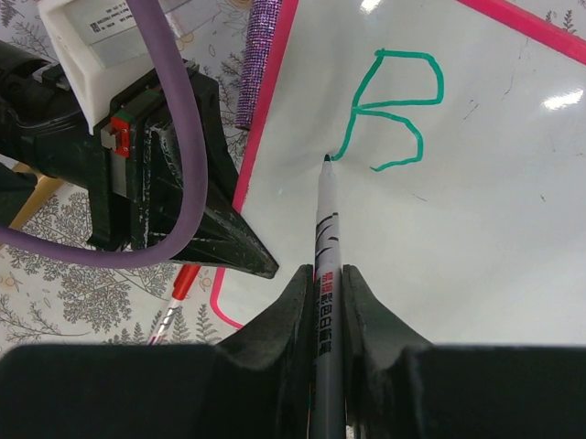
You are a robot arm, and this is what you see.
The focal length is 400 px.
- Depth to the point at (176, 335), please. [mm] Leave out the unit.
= 349
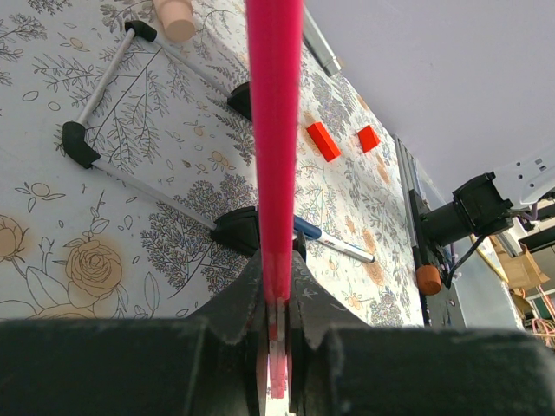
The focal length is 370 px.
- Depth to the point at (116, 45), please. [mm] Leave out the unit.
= 266
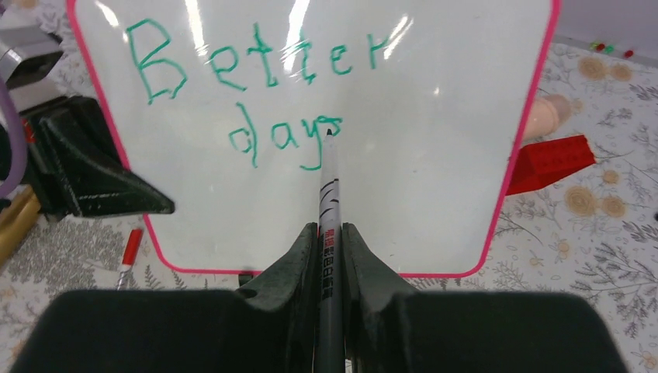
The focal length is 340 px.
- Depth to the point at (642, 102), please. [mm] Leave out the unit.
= 458
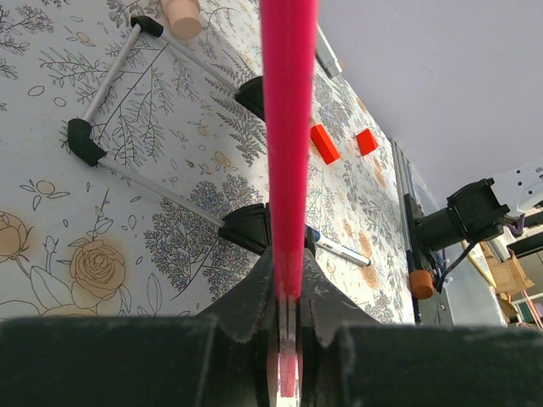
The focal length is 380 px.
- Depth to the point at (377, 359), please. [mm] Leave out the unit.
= 31
